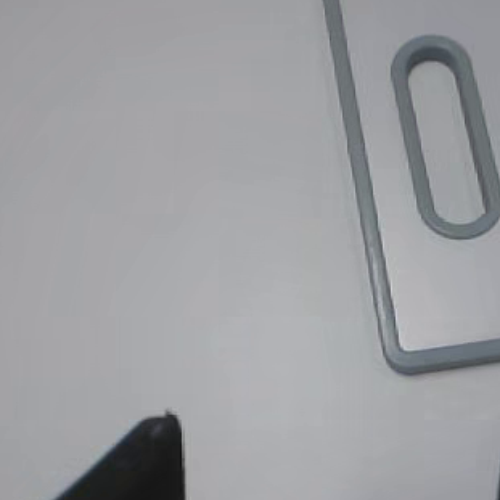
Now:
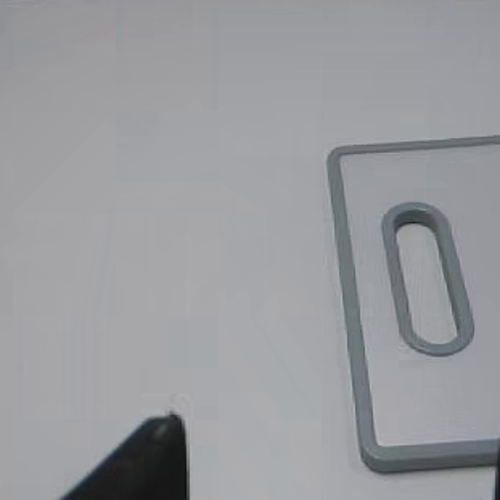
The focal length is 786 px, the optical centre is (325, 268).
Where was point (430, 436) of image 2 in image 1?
[456, 334]
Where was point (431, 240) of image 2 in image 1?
[450, 83]
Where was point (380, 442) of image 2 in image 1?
[403, 346]
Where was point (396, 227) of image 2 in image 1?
[408, 69]
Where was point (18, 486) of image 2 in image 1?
[31, 412]
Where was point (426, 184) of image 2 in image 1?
[443, 6]
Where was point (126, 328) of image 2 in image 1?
[114, 222]
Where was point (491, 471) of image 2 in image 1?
out of view
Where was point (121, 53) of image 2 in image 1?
out of view
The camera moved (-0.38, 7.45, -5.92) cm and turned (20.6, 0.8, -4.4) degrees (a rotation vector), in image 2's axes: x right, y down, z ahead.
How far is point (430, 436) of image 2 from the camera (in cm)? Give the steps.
In image 1: (456, 334)
Lens distortion: small
Without the rotation = (456, 334) rotated by (-20.6, -0.8, 4.4) degrees = (440, 651)
Parallax in y = 651 - 436 = 215 px
Pixels from centre = 651 - 268 = 383 px
Depth = (focal length × move down - pixels from centre × move ahead) / parallax = (786 × 7.45 - 383 × (-5.92)) / 215 = (5855.7 - (-2267.36)) / 215 = 8123.06 / 215 = 37.8 cm
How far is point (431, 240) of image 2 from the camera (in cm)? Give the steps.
In image 1: (450, 83)
Lens distortion: small
Without the rotation = (450, 83) rotated by (-20.6, -0.8, 4.4) degrees = (439, 379)
Parallax in y = 379 - 240 = 139 px
Pixels from centre = 379 - 268 = 111 px
Depth = (focal length × move down - pixels from centre × move ahead) / parallax = (786 × 7.45 - 111 × (-5.92)) / 139 = (5855.7 - (-657.12)) / 139 = 6512.82 / 139 = 46.9 cm
